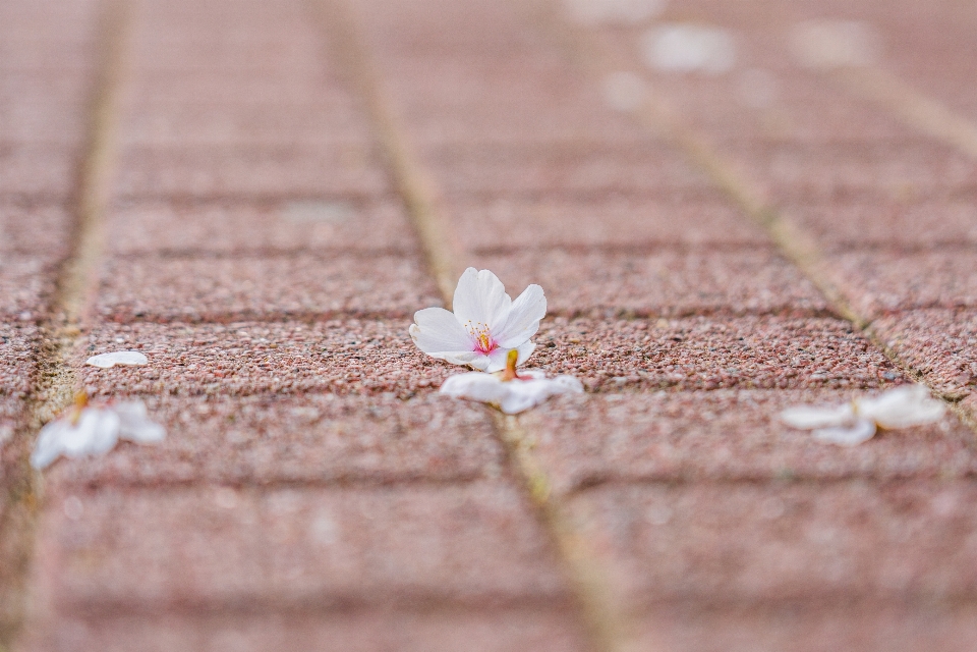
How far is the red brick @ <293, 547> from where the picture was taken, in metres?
About 0.331 m
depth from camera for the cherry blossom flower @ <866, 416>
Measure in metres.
About 0.373 m
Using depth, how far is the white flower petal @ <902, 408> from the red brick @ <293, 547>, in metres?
About 0.138 m
